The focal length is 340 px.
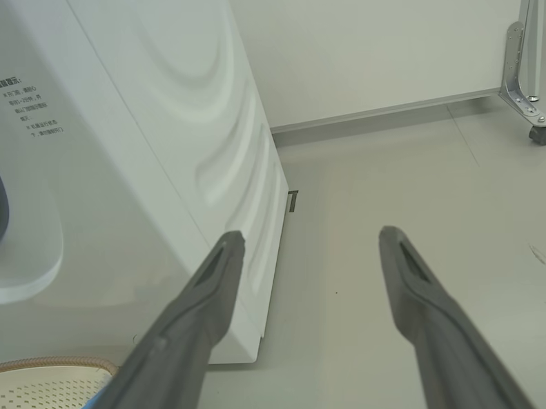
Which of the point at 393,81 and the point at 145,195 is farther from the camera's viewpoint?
the point at 393,81

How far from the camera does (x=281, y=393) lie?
19.67 inches

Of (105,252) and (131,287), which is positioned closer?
(105,252)

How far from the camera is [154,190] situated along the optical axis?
34.5cm

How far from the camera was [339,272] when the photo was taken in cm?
63.5

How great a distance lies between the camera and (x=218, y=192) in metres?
0.472

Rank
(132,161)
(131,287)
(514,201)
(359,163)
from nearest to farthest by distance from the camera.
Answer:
(132,161), (131,287), (514,201), (359,163)

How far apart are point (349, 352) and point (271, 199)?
1.063ft

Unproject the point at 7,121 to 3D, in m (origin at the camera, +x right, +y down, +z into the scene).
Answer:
(-0.219, -0.069, 0.298)

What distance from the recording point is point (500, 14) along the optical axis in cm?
69.8

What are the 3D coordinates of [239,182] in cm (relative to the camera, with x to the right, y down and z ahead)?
(-5.2, -3.5, 54.1)

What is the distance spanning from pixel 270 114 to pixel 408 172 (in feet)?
1.338

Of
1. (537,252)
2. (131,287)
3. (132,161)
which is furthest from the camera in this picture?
(537,252)

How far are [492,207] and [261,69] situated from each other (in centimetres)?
62.9

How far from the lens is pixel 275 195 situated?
0.726 meters

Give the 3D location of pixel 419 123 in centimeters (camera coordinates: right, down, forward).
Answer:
(42.5, -23.8, 94.5)

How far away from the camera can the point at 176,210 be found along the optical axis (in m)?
0.376

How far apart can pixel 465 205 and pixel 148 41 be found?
2.062 ft

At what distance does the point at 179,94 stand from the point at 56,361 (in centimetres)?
38.4

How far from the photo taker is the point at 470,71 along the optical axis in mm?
801

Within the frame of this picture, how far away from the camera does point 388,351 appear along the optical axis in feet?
1.624

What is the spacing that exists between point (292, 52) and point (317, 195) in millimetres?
359
